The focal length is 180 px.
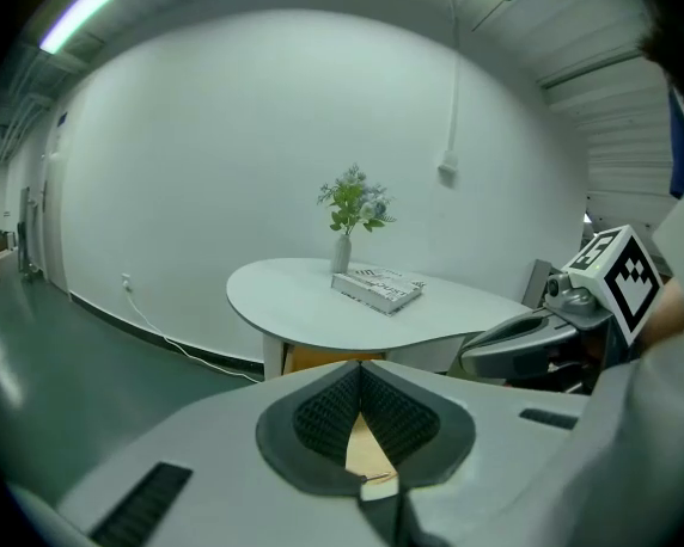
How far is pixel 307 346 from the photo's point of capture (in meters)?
0.246

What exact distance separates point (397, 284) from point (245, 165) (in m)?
0.864

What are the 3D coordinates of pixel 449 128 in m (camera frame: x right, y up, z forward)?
(0.602, 0.847, 0.766)

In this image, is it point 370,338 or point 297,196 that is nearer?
point 370,338

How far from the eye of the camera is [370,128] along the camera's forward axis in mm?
746

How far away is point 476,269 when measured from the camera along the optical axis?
962 mm

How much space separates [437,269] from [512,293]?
83.2cm

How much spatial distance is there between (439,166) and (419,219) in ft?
1.078

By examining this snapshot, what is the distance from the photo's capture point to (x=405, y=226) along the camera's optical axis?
0.866m

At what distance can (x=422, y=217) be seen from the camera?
86.5 centimetres

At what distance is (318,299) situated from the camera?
0.392 m

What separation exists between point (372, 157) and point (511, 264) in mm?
1225

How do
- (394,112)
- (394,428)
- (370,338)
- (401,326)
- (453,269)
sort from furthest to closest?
(453,269), (394,112), (401,326), (370,338), (394,428)

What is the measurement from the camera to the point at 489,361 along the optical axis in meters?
0.115

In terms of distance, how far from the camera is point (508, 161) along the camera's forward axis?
0.834m

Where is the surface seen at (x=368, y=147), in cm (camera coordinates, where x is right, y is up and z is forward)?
(12.2, 61.8, 76.8)

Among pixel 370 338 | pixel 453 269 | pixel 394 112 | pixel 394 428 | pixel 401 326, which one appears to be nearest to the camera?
pixel 394 428

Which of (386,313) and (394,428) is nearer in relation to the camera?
(394,428)

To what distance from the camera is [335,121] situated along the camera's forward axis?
72.6 cm

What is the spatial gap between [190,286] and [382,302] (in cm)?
101.8

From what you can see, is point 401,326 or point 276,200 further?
point 276,200

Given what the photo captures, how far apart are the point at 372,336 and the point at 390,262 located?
0.664 m

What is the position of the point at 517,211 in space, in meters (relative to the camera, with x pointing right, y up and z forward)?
(1.248, 0.449, 0.922)
